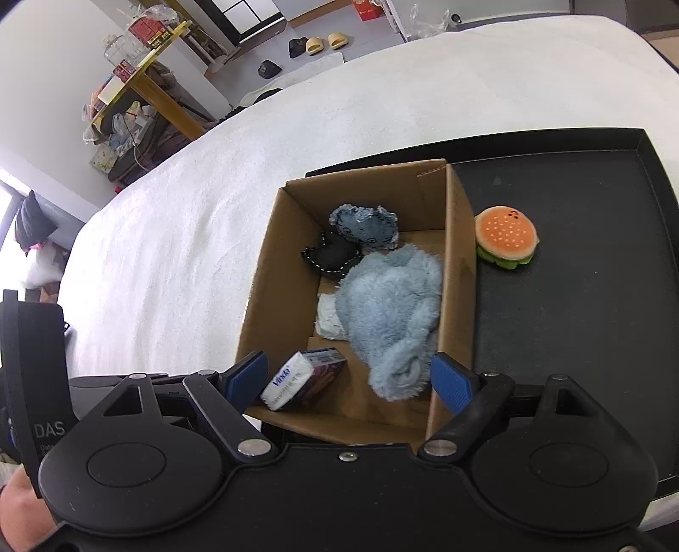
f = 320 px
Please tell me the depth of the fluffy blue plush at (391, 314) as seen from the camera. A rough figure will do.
Roughly 196 millimetres
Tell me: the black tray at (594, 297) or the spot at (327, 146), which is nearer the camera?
The black tray at (594, 297)
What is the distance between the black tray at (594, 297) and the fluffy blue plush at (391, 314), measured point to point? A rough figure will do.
Roughly 184 millimetres
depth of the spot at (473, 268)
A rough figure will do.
Roughly 232 millimetres
